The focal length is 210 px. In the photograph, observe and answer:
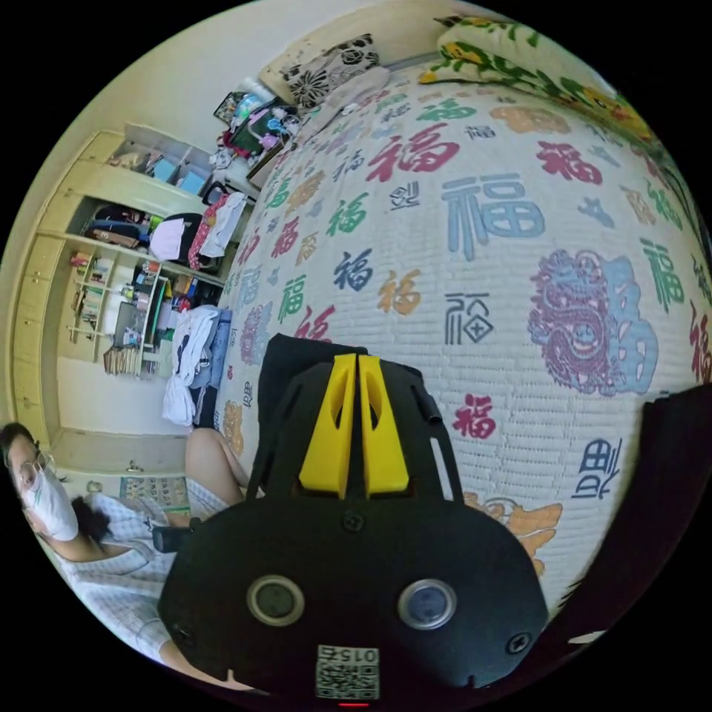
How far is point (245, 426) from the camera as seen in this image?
0.446 m

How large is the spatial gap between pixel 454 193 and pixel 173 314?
2427 millimetres

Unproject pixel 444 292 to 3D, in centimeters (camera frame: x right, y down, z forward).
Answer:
(9.4, -7.4, 20.8)

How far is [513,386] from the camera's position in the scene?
0.157 meters

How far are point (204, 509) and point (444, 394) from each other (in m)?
0.616

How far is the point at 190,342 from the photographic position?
1.538ft

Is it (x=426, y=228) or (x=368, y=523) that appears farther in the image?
(x=426, y=228)

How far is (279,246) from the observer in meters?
0.462

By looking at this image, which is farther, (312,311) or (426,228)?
(312,311)

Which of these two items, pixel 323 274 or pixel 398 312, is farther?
pixel 323 274

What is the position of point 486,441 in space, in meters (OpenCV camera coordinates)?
(0.120, 0.075, 0.165)

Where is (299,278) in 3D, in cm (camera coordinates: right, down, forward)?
(-11.5, -15.9, 37.5)

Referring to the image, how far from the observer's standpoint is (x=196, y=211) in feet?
3.451

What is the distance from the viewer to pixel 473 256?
0.191m

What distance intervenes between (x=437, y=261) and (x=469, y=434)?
0.626 feet

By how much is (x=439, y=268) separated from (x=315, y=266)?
0.742 ft

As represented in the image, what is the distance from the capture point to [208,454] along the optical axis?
0.466 meters

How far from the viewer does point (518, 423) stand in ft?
0.490

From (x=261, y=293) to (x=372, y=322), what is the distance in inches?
14.16

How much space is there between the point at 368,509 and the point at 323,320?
0.290 meters

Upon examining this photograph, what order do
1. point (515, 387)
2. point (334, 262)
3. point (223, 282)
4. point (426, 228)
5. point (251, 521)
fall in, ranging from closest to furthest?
point (251, 521) → point (515, 387) → point (426, 228) → point (334, 262) → point (223, 282)

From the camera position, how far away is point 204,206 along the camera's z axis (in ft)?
3.398

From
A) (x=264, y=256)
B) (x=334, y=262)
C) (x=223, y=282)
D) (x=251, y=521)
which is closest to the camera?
(x=251, y=521)
